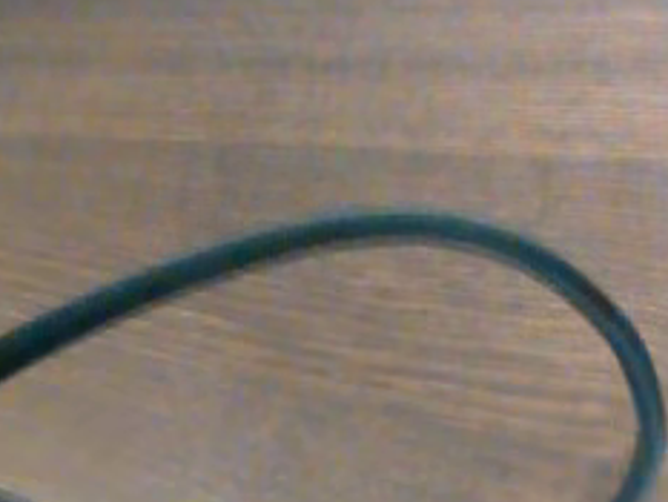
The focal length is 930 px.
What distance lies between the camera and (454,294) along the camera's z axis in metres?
0.37

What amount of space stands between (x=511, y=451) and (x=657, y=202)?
0.330 feet

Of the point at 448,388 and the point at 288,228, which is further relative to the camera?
the point at 288,228

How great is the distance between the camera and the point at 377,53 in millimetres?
424

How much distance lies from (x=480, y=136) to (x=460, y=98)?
2.0 cm

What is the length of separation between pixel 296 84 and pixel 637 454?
214mm

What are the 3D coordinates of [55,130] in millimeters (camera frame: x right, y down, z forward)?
(-149, -65, 489)

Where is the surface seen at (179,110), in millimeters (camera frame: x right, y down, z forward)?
(-77, -68, 459)

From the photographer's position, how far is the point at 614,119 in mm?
373

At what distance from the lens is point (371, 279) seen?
0.39 meters

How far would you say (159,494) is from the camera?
390mm

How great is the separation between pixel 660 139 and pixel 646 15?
5.1cm

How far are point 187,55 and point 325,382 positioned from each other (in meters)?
0.19

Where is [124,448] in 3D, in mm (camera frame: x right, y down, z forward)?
(-94, 89, 404)

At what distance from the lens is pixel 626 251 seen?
0.35 m

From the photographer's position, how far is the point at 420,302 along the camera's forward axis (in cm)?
37.7

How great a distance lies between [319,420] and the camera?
0.38 metres

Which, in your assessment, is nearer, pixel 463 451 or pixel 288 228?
pixel 463 451

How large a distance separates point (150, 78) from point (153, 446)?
188 mm

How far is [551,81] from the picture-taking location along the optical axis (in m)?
0.39
